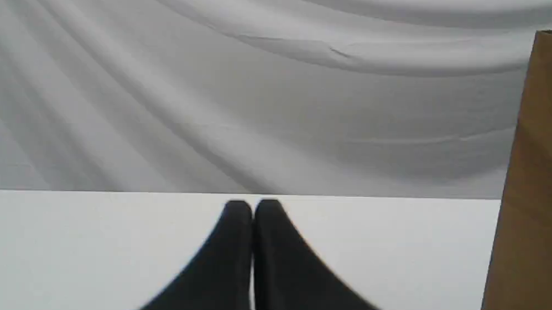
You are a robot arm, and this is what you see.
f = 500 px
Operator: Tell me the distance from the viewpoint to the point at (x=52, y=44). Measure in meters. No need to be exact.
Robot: about 1.10 m
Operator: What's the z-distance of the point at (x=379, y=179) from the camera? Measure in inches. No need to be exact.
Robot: about 52 in
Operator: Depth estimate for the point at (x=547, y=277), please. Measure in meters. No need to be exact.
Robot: about 0.39 m
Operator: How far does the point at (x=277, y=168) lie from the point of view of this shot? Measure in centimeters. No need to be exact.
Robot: about 127 cm
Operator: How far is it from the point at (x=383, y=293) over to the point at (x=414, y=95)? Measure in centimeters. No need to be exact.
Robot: about 78 cm
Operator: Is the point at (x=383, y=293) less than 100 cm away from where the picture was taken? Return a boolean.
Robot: true
